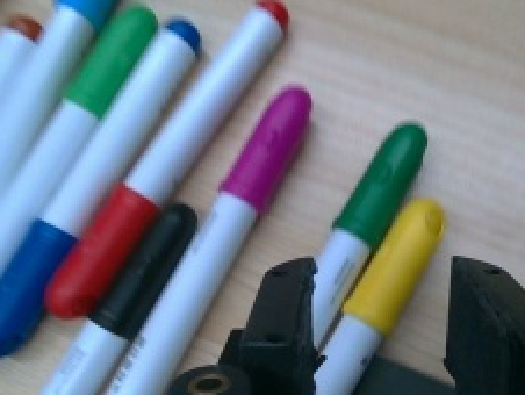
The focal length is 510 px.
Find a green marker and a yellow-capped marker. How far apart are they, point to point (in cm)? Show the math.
Green marker: pixel (128, 33), depth ≈ 18.3 cm
Yellow-capped marker: pixel (384, 289), depth ≈ 16.3 cm
Gap across the image ≈ 13.0 cm
Depth gap = 18.3 - 16.3 = 2.0 cm
Straight-line distance = sqrt(gap across the image^2 + depth gap^2) = sqrt(13.0^2 + 2.0^2) = 13.2 cm
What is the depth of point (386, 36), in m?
0.198
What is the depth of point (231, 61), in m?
0.182
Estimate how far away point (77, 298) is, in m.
0.161
